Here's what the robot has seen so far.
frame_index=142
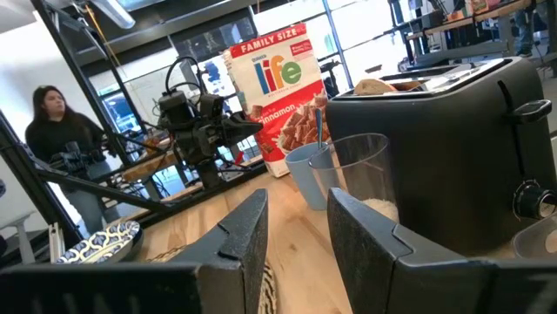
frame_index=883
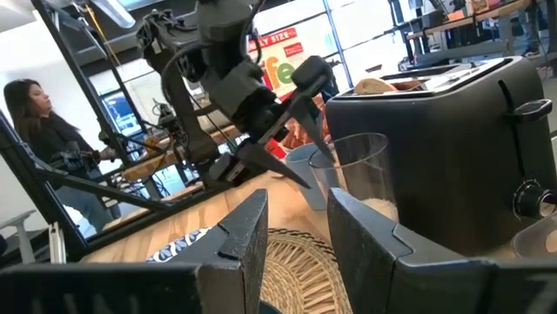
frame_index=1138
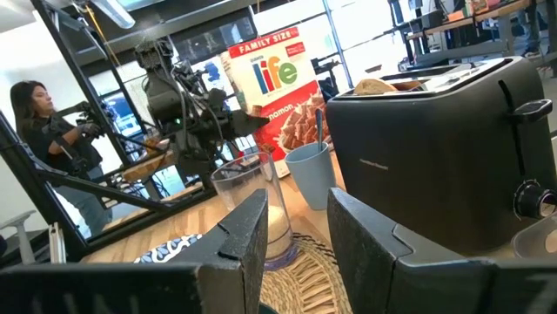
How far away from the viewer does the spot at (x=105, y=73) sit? 2.82 m
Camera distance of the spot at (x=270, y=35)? 0.65 m
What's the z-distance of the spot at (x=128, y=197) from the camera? 0.69 m
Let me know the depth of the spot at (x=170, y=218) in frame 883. 0.72 m
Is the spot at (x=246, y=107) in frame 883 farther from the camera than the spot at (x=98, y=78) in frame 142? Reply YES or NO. NO
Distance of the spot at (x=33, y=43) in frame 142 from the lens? 2.99 m
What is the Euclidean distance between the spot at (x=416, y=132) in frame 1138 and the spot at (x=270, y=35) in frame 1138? 0.49 m
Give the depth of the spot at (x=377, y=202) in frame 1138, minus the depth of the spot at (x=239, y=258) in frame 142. 0.32 m
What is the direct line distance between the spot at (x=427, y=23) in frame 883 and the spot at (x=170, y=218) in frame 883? 3.84 m
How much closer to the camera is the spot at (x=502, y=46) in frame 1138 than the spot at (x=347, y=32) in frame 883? 1.36 m
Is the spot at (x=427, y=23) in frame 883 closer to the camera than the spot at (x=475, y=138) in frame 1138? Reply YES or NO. NO
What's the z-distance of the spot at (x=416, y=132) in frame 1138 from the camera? 0.26 m
